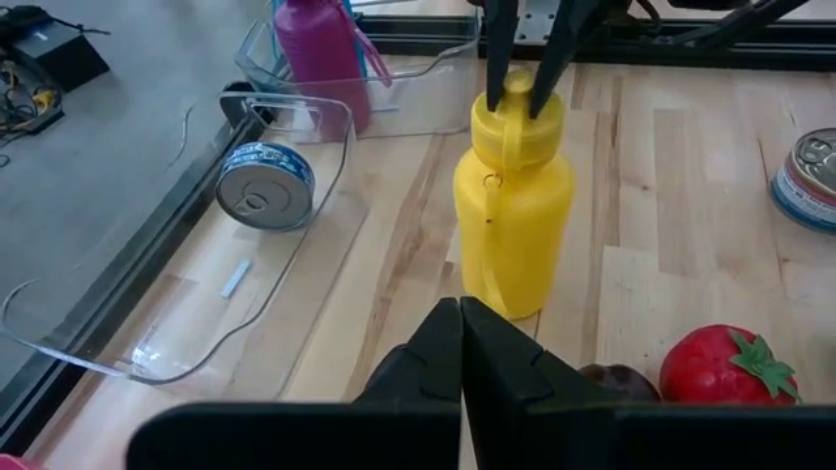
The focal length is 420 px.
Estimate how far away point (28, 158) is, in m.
2.080
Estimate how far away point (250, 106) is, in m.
0.515
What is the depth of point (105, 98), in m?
2.332
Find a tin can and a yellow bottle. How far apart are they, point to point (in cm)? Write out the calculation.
Tin can: at (265, 182), depth ≈ 37.4 cm
Yellow bottle: at (512, 180), depth ≈ 22.4 cm
Offset across the image ≈ 18.7 cm
Depth offset = 37.4 - 22.4 = 15.0 cm
Total distance = sqrt(offset across the image^2 + depth offset^2) = sqrt(18.7^2 + 15.0^2) = 24.0 cm
